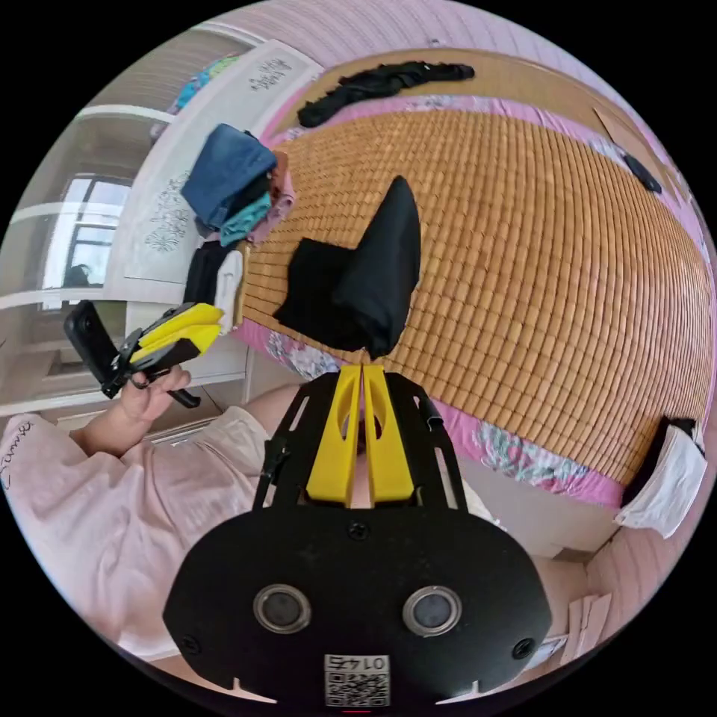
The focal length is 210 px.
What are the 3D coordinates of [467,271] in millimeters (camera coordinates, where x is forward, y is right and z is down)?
(361, 211, -188)

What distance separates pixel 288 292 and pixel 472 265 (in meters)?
0.48

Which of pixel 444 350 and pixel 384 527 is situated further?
pixel 444 350

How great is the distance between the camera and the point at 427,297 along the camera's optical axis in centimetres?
40.4

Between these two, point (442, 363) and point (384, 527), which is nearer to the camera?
point (384, 527)

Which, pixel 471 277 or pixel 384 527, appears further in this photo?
pixel 471 277

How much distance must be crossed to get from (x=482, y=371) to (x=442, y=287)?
18.4 cm

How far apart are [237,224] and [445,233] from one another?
625mm

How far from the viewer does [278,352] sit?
61.8cm

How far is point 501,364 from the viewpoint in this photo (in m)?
0.34

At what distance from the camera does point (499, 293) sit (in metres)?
0.34

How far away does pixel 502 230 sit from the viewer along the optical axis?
12.47 inches

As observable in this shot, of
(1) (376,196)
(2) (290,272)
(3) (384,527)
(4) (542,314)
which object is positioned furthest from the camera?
(2) (290,272)

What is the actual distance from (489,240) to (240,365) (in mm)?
1692

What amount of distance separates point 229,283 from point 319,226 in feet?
1.19

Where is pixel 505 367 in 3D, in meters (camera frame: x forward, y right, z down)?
(0.340, 0.271, 0.001)

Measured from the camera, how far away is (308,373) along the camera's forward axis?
1.865ft

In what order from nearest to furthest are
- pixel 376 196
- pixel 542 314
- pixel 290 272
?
pixel 542 314
pixel 376 196
pixel 290 272

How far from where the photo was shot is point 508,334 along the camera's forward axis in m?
0.34

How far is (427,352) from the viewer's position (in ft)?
1.36

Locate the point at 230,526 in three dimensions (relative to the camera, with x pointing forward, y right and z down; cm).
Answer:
(4.1, -3.6, 4.4)

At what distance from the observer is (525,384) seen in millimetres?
322

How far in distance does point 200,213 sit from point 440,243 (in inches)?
26.86
